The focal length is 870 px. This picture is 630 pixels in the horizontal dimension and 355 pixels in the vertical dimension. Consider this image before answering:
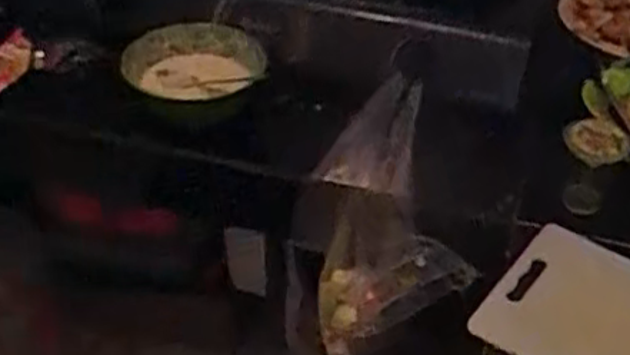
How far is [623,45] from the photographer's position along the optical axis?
1110mm

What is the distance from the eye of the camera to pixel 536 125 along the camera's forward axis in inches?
45.48

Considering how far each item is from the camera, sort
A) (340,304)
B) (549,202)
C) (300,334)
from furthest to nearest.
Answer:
(300,334) → (340,304) → (549,202)

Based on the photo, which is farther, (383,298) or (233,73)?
(233,73)

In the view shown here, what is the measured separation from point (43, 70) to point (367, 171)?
536 millimetres

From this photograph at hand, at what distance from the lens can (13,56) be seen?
53.20 inches

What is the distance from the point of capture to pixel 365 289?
1.062m

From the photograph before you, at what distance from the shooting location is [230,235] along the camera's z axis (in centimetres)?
164.8

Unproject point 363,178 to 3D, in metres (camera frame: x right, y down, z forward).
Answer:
(0.062, 0.001, 1.092)

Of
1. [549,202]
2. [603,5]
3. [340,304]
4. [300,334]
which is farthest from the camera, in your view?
[300,334]

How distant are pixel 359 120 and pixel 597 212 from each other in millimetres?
306

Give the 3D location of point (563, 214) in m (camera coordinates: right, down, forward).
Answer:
(0.291, 0.043, 0.992)

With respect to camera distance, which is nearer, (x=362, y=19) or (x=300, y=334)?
(x=362, y=19)

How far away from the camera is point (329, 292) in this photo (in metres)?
1.124

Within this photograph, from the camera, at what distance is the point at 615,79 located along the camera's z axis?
1.057 m

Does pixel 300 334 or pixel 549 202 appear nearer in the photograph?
pixel 549 202

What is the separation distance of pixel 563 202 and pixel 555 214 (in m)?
0.018

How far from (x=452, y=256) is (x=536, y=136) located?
0.238 metres

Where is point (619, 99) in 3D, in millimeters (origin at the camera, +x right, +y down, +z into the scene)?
(385, -99, 1069)

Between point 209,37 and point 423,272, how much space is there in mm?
416

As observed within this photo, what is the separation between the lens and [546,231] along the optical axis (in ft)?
3.019

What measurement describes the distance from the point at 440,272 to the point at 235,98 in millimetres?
350

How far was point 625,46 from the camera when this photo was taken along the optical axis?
111.1 centimetres
